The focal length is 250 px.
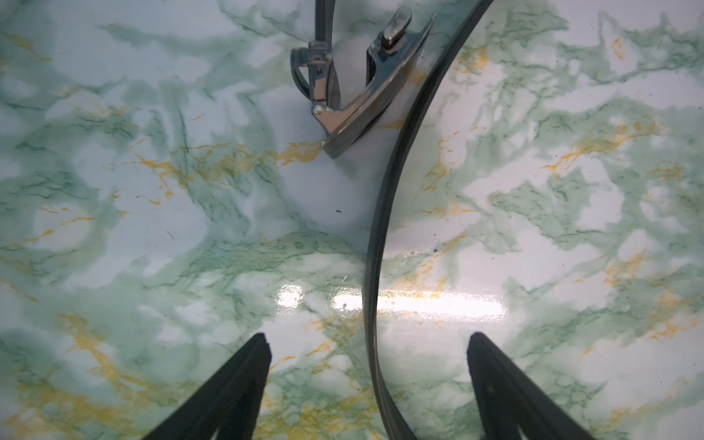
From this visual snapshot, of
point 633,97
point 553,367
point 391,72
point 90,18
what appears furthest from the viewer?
point 553,367

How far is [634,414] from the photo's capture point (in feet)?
0.60

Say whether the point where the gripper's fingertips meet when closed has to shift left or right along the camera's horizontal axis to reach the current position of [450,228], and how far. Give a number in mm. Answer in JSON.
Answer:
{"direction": "right", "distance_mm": 53}

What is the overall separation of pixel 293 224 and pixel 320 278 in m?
0.04

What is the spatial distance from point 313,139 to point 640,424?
305 mm

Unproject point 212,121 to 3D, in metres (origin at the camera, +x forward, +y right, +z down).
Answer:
(0.133, -0.082, -0.043)

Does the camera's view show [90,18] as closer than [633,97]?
Yes

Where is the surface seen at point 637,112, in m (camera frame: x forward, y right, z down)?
(0.151, 0.169, -0.055)

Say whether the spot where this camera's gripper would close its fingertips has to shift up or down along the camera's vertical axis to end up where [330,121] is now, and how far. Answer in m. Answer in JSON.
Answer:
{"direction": "up", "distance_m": 0.082}

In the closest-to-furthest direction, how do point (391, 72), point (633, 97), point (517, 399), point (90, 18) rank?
point (517, 399), point (391, 72), point (90, 18), point (633, 97)

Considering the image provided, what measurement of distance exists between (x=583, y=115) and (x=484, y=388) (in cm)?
15.7

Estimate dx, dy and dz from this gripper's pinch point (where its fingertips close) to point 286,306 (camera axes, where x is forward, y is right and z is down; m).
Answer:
(0.055, -0.047, 0.007)

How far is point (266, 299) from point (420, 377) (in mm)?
112

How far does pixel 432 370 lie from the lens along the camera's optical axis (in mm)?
164

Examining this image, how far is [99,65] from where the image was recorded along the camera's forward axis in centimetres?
12.5

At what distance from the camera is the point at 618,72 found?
5.77 inches

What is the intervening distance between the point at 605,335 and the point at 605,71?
0.16 metres

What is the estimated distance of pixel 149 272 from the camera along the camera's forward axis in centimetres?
14.1

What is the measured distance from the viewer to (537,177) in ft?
0.50

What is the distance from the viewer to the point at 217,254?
0.14 meters

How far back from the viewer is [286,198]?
0.465 feet

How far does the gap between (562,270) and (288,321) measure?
179 mm

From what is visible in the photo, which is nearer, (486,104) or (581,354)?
(486,104)

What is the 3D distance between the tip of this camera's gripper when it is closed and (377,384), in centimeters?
8.5

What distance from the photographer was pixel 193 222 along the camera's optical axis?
13.9 centimetres

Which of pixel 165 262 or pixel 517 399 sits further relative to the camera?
pixel 165 262

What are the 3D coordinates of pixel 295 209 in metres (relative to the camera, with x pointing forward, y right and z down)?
(0.143, -0.039, 0.001)
